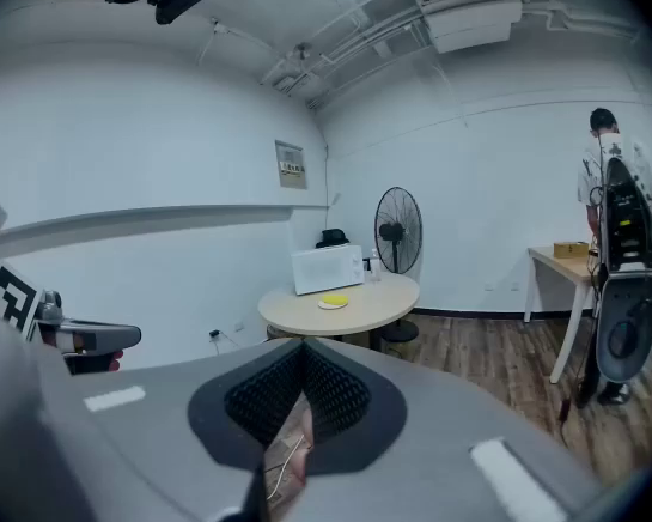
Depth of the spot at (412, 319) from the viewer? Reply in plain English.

Relative to the camera, the spot at (412, 319) sits at a depth of 200.1 centimeters.

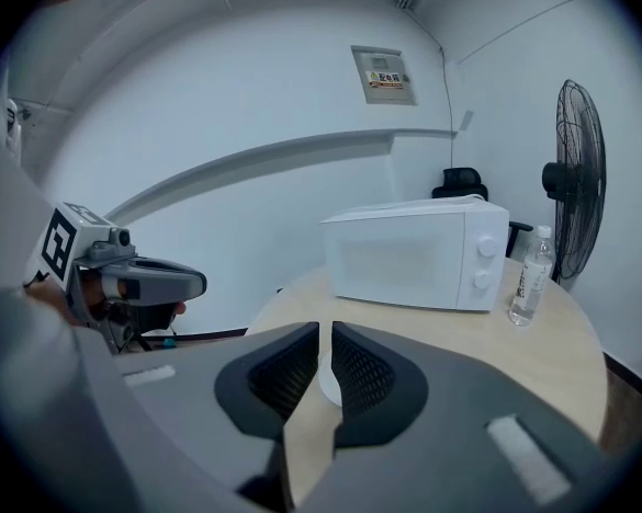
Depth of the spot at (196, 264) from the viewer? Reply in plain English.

Relative to the camera, the spot at (196, 264) sits at a depth of 124.4 centimeters.

